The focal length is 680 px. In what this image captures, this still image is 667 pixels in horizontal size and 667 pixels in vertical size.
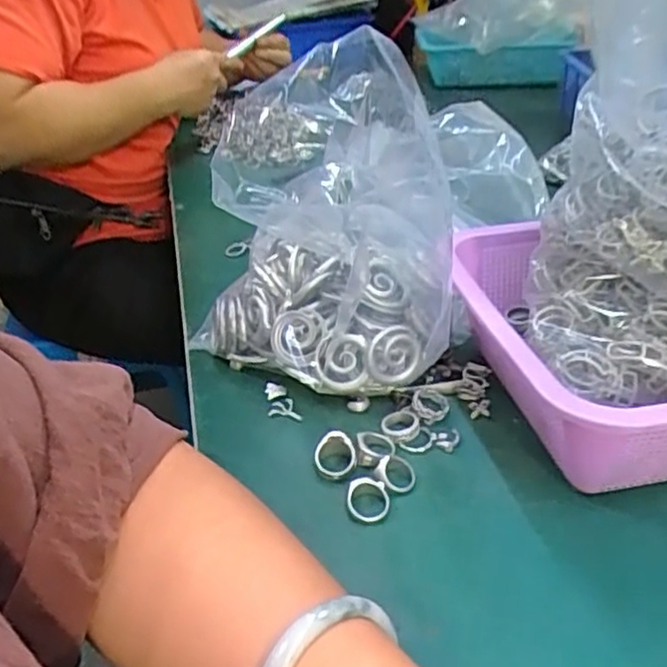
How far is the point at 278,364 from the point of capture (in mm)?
451

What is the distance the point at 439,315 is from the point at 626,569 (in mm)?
171

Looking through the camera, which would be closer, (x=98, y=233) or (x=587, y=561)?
(x=587, y=561)

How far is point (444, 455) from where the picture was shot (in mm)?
410

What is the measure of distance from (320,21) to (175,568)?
0.964 m

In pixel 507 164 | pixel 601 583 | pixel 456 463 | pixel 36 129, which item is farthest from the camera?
pixel 36 129

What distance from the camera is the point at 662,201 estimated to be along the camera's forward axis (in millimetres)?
322

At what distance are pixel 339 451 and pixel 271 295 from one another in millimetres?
119

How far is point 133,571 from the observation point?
0.889ft

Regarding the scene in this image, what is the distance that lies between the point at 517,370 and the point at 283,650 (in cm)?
19.5

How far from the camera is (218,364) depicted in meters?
0.492

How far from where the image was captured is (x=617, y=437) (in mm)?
315

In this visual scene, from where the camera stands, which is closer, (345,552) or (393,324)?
(345,552)

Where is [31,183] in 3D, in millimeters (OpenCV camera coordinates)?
(-373, -185, 840)

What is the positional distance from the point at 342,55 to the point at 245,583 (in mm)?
279

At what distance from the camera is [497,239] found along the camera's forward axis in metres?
0.484

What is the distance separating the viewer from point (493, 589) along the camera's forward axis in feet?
1.063

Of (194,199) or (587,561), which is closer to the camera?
(587,561)

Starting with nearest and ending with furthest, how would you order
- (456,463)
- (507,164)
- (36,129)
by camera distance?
1. (456,463)
2. (507,164)
3. (36,129)

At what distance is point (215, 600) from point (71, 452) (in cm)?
7.9

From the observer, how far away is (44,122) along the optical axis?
2.448 feet

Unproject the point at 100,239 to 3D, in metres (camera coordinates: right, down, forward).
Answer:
(-0.306, -0.124, 0.892)

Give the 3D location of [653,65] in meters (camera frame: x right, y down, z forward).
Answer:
(0.203, -0.170, 0.433)
